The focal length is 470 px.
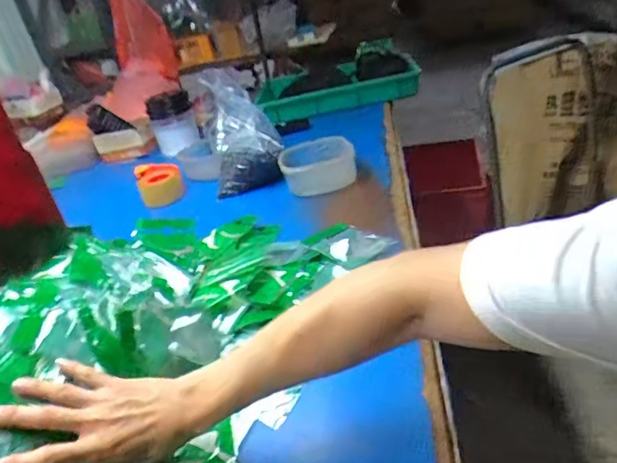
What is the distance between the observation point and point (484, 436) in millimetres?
1202

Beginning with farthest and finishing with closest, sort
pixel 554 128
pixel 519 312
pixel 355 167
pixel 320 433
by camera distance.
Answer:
pixel 554 128 → pixel 355 167 → pixel 320 433 → pixel 519 312

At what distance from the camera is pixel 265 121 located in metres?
1.195

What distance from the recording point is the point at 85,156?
159.0cm

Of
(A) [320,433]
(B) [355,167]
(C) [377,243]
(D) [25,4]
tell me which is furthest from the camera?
(D) [25,4]

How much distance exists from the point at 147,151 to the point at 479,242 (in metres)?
1.488

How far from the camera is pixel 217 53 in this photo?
224.3 cm

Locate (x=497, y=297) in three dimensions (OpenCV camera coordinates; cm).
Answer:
(12.2, 4.3, 30.5)

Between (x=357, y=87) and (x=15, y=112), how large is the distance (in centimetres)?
122.8

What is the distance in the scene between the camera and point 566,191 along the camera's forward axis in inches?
67.43

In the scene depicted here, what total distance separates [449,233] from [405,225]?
1.044 meters

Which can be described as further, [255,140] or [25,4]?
[25,4]

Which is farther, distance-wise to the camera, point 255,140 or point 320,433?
point 255,140

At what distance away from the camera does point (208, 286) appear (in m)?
0.705

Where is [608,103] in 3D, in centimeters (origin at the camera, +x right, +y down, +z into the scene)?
(101.1, -43.1, 158.8)

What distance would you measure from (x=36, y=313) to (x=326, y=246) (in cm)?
43.9

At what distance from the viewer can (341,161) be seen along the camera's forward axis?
1034mm

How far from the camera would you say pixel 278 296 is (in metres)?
0.679

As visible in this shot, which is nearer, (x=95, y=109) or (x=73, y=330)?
(x=73, y=330)

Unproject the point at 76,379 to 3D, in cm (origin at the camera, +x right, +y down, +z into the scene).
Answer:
(-23.4, 15.0, 47.4)

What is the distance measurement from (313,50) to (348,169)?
48.16 inches

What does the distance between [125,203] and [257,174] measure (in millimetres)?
755

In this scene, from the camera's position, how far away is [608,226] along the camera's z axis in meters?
0.276
